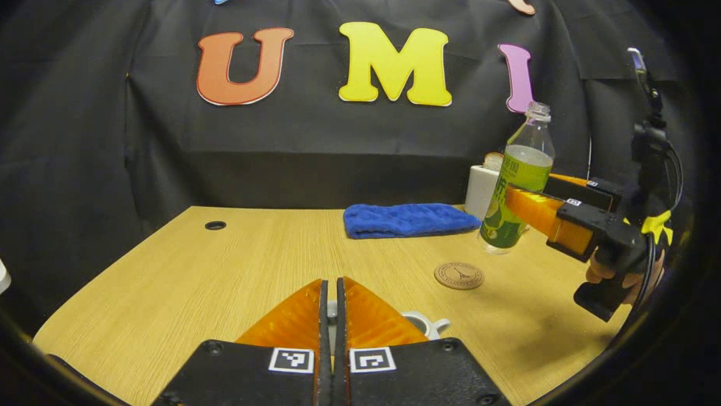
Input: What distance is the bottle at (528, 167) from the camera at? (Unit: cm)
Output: Around 21.7 cm.
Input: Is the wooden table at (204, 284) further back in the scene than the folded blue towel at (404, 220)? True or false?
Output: False.
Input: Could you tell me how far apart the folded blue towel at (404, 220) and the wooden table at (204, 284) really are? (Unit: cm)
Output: I get 43.5 cm.
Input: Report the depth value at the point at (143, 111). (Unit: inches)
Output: About 19.1 in.
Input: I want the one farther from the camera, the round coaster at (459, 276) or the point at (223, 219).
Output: That's the point at (223, 219).
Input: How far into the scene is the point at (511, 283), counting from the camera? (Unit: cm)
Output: 34.6 cm or so.
